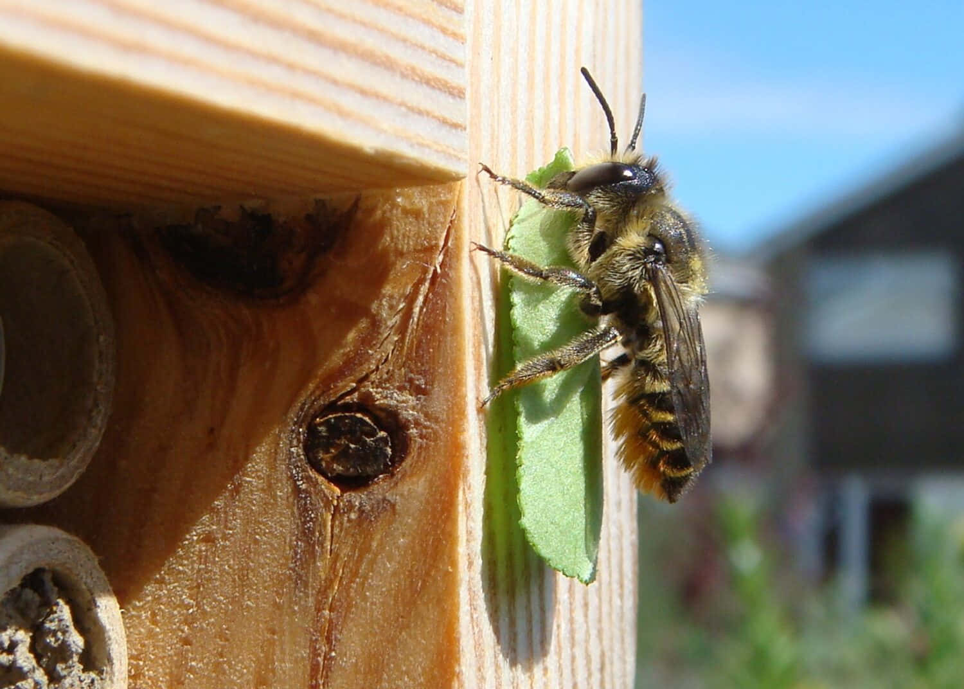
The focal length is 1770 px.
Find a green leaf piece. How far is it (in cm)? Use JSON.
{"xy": [553, 399], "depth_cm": 5.3}
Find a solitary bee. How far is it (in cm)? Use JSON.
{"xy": [630, 306], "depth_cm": 6.5}
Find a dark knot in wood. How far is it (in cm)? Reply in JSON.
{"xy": [351, 446], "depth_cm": 4.9}
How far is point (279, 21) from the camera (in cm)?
4.1
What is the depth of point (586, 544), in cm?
5.2
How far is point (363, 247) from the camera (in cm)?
4.9
